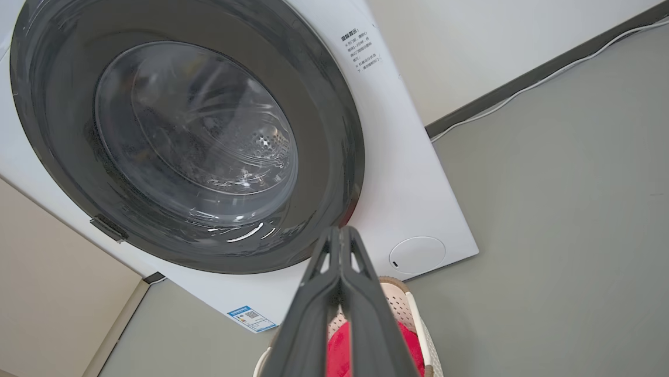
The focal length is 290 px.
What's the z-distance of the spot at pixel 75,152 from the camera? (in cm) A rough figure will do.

41cm or so.

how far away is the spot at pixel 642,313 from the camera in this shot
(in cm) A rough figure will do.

About 37cm from the camera.

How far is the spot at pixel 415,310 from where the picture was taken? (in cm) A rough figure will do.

It's 40cm away.

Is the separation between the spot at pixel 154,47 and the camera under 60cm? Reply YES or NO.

YES

